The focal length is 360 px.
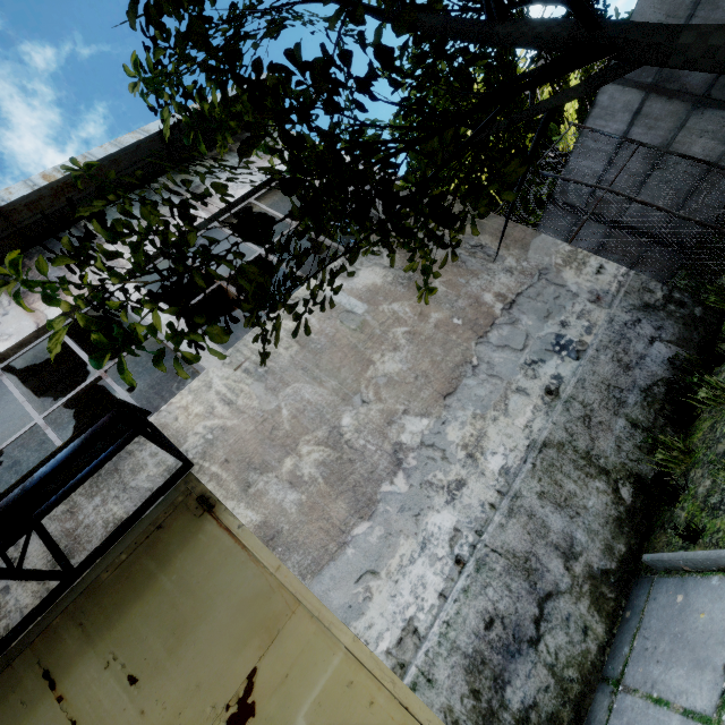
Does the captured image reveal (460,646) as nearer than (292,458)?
Yes

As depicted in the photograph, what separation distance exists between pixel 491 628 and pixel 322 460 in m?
2.34

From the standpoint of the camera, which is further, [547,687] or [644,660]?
[547,687]

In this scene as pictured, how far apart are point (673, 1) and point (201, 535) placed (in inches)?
444

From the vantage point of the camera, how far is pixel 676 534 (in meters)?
3.17

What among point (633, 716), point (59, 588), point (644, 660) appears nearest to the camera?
point (633, 716)

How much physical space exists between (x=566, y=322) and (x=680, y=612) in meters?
3.57

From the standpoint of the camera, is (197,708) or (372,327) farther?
(372,327)

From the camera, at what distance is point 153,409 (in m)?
11.0

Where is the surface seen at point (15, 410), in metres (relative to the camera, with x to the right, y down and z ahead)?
(-7.55, 1.05, 7.88)

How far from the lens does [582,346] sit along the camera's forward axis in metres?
5.07

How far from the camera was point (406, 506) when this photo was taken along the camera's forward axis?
13.2 feet

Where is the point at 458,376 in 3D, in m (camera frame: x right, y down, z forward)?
(1.29, 0.19, 4.87)

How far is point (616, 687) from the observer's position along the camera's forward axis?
2986 mm

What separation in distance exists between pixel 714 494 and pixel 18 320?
29.6 ft

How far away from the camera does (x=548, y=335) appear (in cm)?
518

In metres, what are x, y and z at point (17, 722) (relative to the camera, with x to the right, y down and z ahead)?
(-2.99, 3.12, 3.15)

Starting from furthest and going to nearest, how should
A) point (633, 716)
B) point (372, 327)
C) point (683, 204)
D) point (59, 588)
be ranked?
point (683, 204) → point (372, 327) → point (59, 588) → point (633, 716)

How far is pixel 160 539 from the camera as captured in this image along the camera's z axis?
153 inches

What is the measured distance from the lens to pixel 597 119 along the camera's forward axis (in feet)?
27.3

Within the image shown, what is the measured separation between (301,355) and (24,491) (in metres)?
3.11

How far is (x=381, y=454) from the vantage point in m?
4.33

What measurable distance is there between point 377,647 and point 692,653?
2406 mm
